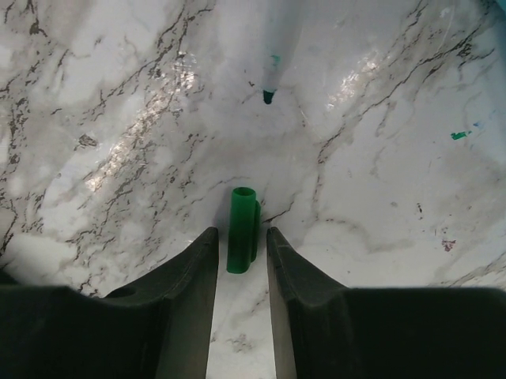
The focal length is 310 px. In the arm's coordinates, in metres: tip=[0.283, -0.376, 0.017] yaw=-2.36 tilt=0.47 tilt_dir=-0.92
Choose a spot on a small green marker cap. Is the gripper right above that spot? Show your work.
Small green marker cap: pixel (245, 207)
Spot straight below the gripper: (241, 232)
Gap right in the picture ≈ 0.001 m
Gap up in the picture ≈ 0.014 m
Picture right, in the arm's axes = (cos(yaw), sin(yaw)) = (cos(-2.36), sin(-2.36)) = (-0.710, -0.704)
Picture up, in the arm's axes = (-sin(yaw), cos(yaw)) = (0.704, -0.710)
Move = gap right × picture right + gap up × picture up = 0.001 × (-0.710, -0.704) + 0.014 × (0.704, -0.710) = (0.009, -0.011) m
Goal = tip + move = (0.283, -0.376) + (0.009, -0.011) = (0.292, -0.387) m
Distance to move = √(0.009² + (-0.011)²) = 0.014 m
Lined up (within 0.02 m)? 0.014 < 0.02, so yes
